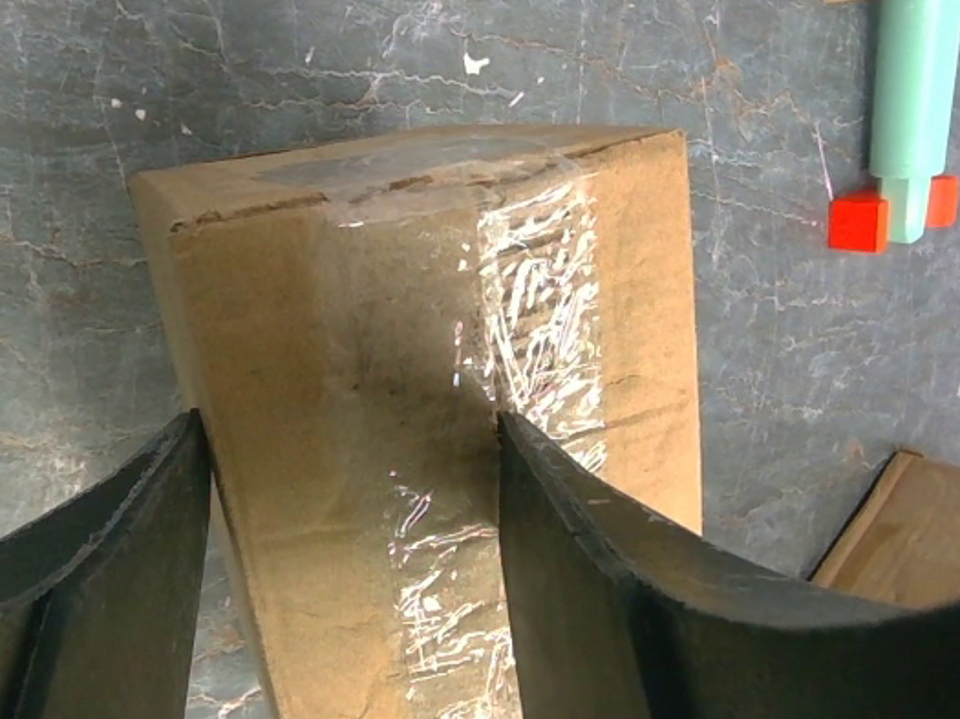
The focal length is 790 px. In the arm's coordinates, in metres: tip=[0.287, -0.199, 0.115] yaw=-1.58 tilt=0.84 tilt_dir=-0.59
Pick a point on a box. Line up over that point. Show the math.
Box: pixel (946, 538)
Going straight down, the gripper lands at: (353, 434)
Gap right in the picture ≈ 0.414 m
Gap up in the picture ≈ -0.156 m
Picture right, in the arm's axes = (cos(yaw), sin(yaw)) = (cos(-1.58), sin(-1.58)) = (-0.009, -1.000)
Picture up, in the arm's axes = (-sin(yaw), cos(yaw)) = (1.000, -0.009)
Move = gap right × picture right + gap up × picture up = 0.414 × (-0.009, -1.000) + (-0.156) × (1.000, -0.009) = (-0.160, -0.413) m
Target = tip + move = (0.287, -0.199) + (-0.160, -0.413) = (0.127, -0.612) m
Distance to move = √((-0.160)² + (-0.413)²) = 0.443 m
Already lined up (within 0.02 m)? 0.443 ≥ 0.02, so no
